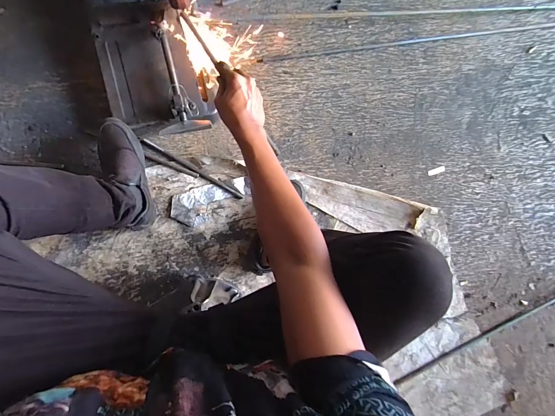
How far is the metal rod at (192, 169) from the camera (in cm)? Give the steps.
Edge pixels: (141, 138), (243, 197)
Real size ≈ 31.5 cm
Apparent size = √((243 − 141)² + (197 − 138)²) = 118 px
Focal length ≈ 270 px
Depth = focal length × real size ÷ apparent size = 270 × 31.5 ÷ 118 = 72.1 cm
